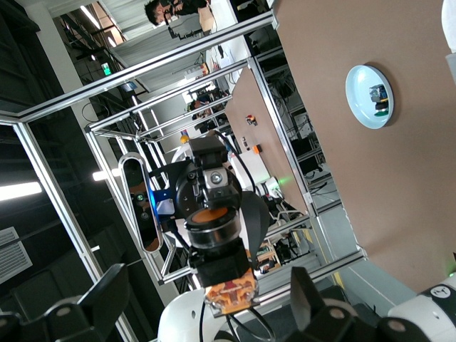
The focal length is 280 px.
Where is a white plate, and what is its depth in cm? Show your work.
Location: (363, 78)
Opposite edges: (359, 65), (380, 127)
Apparent size = sqrt((380 - 359)^2 + (127 - 65)^2) = 65 px
Actual size: about 17.9 cm
Distance from the camera = focal length * actual size / apparent size = 280 * 17.9 / 65 = 77.1 cm
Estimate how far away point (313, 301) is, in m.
0.115
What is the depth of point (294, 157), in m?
1.926
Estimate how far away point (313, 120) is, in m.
1.228
